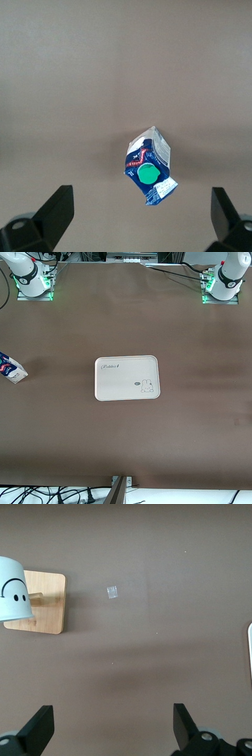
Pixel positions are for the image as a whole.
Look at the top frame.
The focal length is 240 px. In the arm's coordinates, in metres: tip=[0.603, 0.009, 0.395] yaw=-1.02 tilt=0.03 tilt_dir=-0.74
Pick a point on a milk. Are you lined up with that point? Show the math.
Milk: at (149, 166)
Spot straight below the gripper: (148, 115)
Error right in the image ≈ 0.002 m
Error up in the image ≈ -0.055 m
Image right, in the arm's axes = (cos(yaw), sin(yaw)) = (cos(-1.02), sin(-1.02)) = (0.523, -0.852)
Image up, in the arm's axes = (-sin(yaw), cos(yaw)) = (0.852, 0.523)
Move = error right · image right + error up · image up = 0.002 · (0.523, -0.852) + (-0.055) · (0.852, 0.523) = (-0.046, -0.030) m
New position = tip + move = (0.603, 0.009) + (-0.046, -0.030) = (0.557, -0.021) m
Length of the move = √((-0.046)² + (-0.030)²) = 0.055 m
Lined up (within 0.02 m)? 0.055 ≥ 0.02, so no
